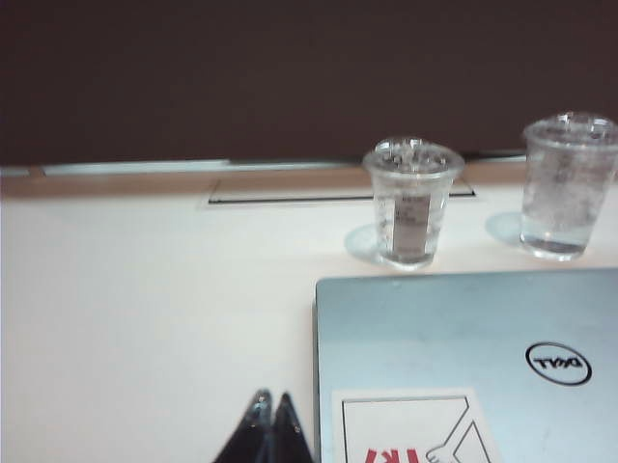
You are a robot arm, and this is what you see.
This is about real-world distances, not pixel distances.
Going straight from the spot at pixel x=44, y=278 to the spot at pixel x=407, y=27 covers 22.1 in.
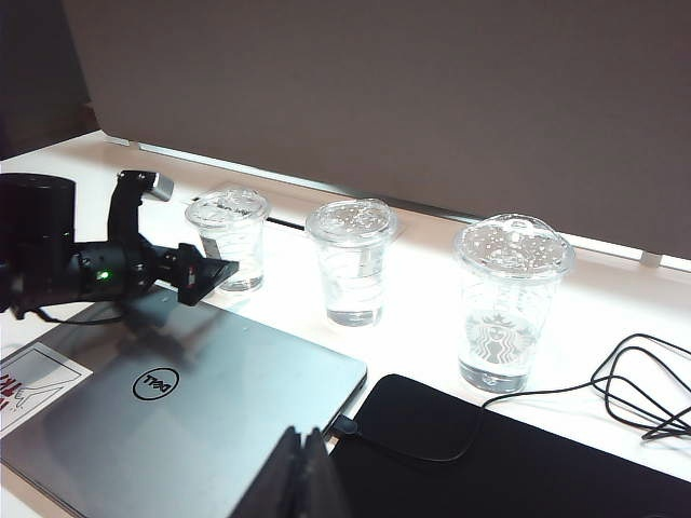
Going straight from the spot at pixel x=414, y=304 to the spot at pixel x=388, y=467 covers 8.9 in.
